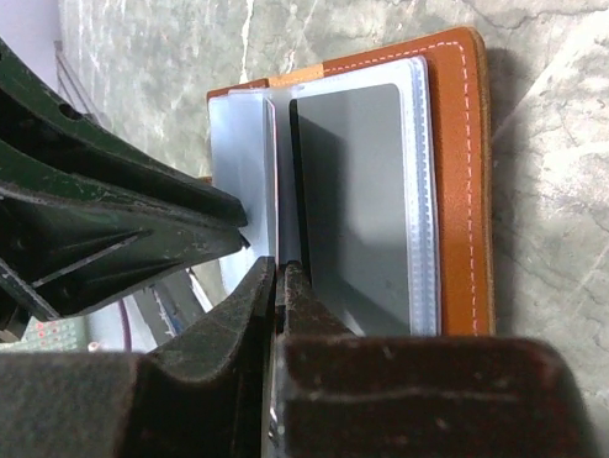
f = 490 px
**Say the depth of the spot at (154, 321). Measure in cm. Leave out the unit.**
39.6

**Say the depth of the grey card seen at (359, 193). Measure in cm. Leave out the unit.**
13.5

**Say the depth of the spot at (430, 110). Measure in cm. Leave out the unit.**
10.9

**Say the depth of the spot at (402, 129). Measure in cm. Leave out the unit.**
11.5

**Say the depth of the spot at (253, 209). Measure in cm. Leave out the unit.**
18.4

**Say the depth of the spot at (81, 84). Measure in cm. Leave out the unit.**
52.8

**Distance of the spot at (487, 221) relative to the grey card seen at (359, 193)? Measure in cm. Leave out the unit.**
3.9

